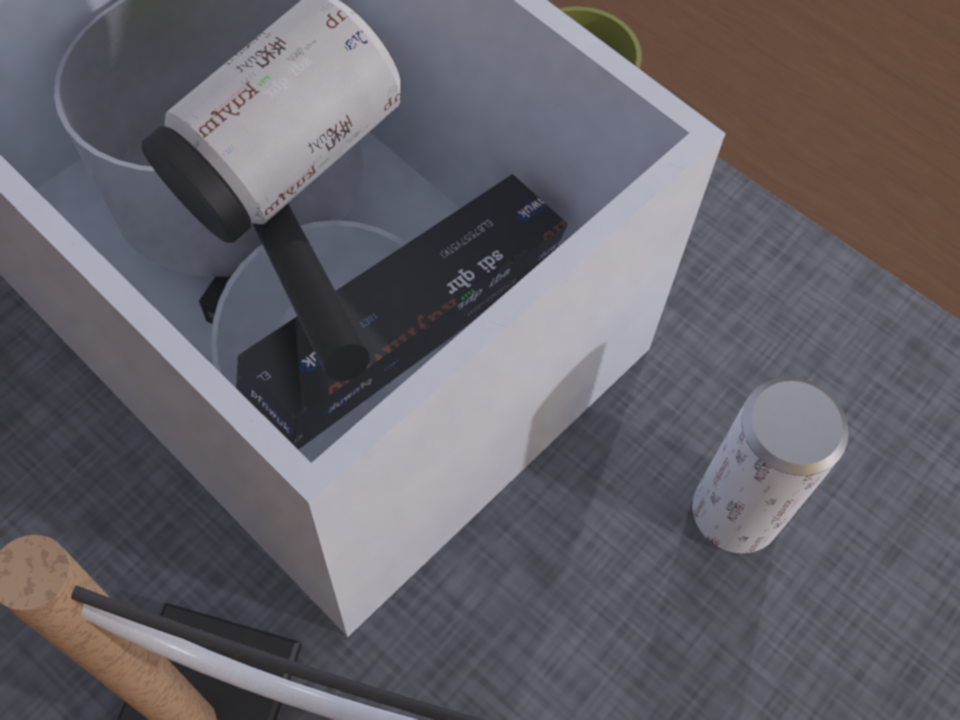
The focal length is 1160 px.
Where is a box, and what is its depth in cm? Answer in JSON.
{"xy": [404, 308], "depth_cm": 60.3}
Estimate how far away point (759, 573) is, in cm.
67.5
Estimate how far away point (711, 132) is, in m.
0.54
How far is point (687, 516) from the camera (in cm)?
69.0
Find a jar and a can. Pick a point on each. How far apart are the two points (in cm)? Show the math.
Jar: at (274, 117), depth: about 55.1 cm
Can: at (769, 464), depth: about 56.6 cm
Gap in the image plane: about 29.1 cm
Depth gap = 56.6 - 55.1 = 1.5 cm
Total distance = sqrt(gap in the image plane^2 + depth gap^2) = sqrt(29.1^2 + 1.5^2) = 29.1 cm
